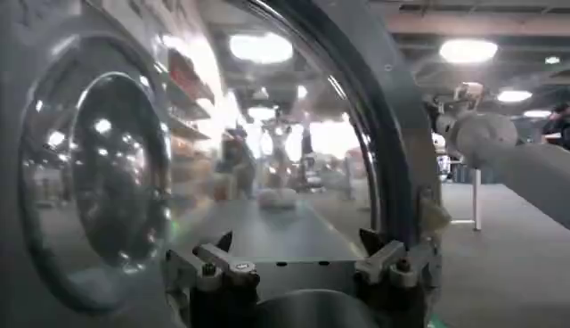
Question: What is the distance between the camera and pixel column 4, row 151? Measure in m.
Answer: 0.363 m.

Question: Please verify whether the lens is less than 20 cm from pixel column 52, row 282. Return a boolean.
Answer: False

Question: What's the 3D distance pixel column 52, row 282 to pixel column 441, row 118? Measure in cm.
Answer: 73.8 cm.

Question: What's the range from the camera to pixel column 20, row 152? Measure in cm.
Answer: 38.4 cm.

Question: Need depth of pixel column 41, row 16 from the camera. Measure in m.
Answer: 0.421 m.

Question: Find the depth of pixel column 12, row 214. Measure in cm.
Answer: 37.3 cm.

